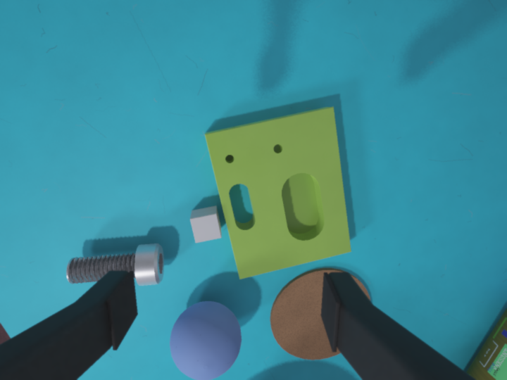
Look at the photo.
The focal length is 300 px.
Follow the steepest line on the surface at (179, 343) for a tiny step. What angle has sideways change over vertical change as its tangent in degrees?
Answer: 38°
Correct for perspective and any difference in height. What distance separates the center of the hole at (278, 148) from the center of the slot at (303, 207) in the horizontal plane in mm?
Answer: 52 mm
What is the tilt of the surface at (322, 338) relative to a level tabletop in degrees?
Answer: 0°
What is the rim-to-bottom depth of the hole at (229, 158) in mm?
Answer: 10 mm
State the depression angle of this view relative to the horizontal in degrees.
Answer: 74°
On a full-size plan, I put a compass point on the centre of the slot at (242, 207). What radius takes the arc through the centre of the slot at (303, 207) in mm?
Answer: 48 mm
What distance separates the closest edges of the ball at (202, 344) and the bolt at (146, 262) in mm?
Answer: 31 mm
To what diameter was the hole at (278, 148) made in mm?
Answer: 7 mm
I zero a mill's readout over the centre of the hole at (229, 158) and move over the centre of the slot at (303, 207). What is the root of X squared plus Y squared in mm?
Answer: 70 mm
